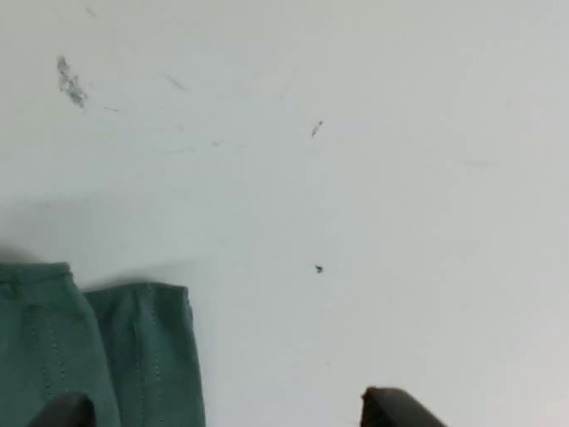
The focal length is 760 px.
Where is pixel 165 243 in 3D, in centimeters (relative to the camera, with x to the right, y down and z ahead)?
(-4.2, 1.0, 26.4)

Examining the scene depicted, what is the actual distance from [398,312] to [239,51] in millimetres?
108

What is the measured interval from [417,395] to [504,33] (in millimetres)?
131

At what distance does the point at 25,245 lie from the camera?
10.31 inches

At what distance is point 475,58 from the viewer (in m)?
0.280

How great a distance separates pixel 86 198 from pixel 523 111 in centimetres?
15.6

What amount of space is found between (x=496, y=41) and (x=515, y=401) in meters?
0.125

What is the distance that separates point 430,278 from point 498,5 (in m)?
0.100

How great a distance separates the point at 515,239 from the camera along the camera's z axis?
270mm

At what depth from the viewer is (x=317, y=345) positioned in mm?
261

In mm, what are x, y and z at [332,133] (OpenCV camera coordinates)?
(17, -28, 273)

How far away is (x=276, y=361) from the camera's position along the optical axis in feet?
0.852

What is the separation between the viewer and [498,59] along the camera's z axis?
28.0 cm

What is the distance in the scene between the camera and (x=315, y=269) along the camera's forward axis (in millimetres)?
265

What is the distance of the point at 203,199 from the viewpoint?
0.877ft

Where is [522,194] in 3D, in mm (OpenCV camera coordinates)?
(81, -6, 273)

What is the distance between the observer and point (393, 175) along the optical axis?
0.892 feet

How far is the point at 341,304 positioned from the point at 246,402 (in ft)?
0.154
